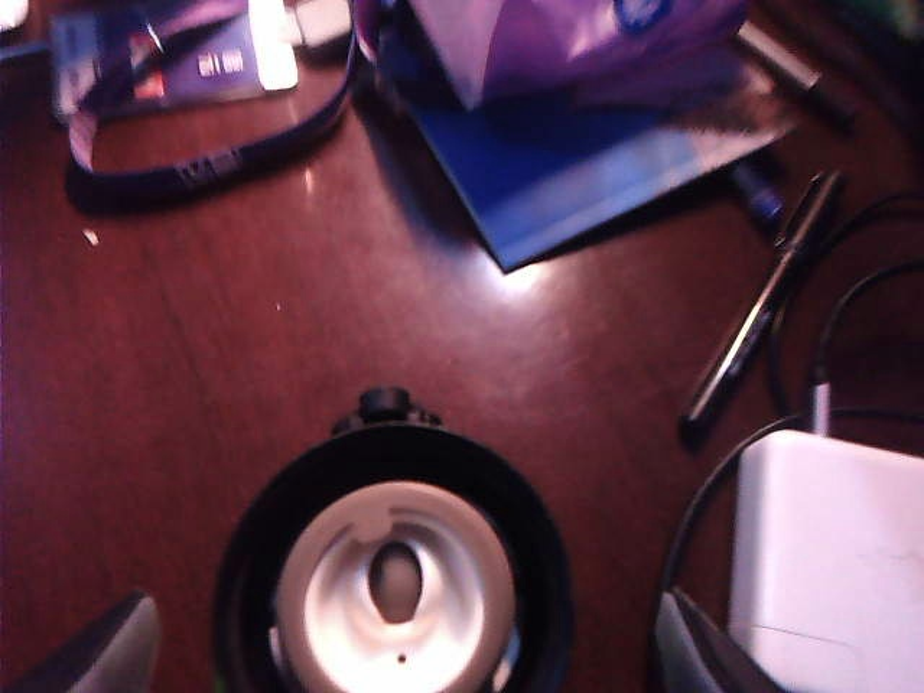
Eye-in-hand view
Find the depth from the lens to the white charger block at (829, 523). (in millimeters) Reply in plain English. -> The distance between the lens and the white charger block at (829, 523) is 202 millimeters.
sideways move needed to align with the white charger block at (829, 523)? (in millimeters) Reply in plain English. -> The side offset from the fingertips to the white charger block at (829, 523) works out to 117 millimeters to the right.
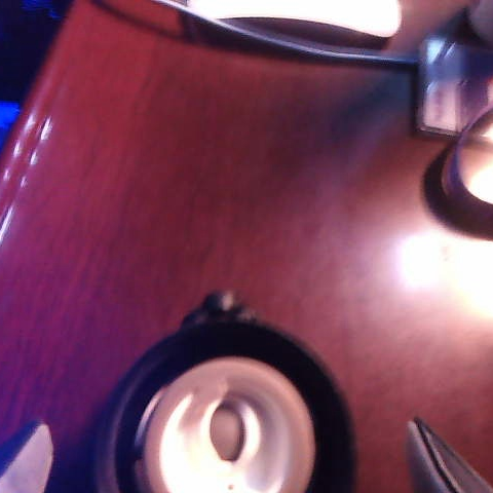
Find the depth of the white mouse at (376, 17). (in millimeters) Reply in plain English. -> The distance between the lens and the white mouse at (376, 17) is 246 millimeters.
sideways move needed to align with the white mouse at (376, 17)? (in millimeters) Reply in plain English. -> The side offset from the fingertips to the white mouse at (376, 17) works out to 59 millimeters to the right.
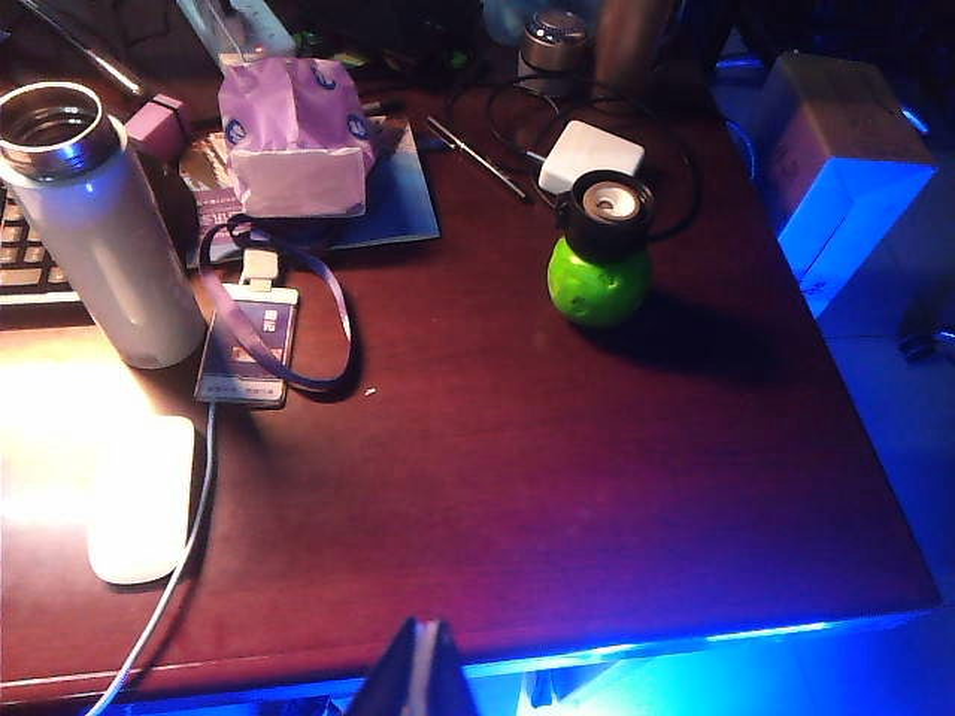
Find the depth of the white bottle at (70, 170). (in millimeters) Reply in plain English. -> The distance between the lens and the white bottle at (70, 170) is 352 millimeters.
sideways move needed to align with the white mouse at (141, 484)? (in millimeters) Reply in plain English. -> The side offset from the fingertips to the white mouse at (141, 484) works out to 220 millimeters to the left.
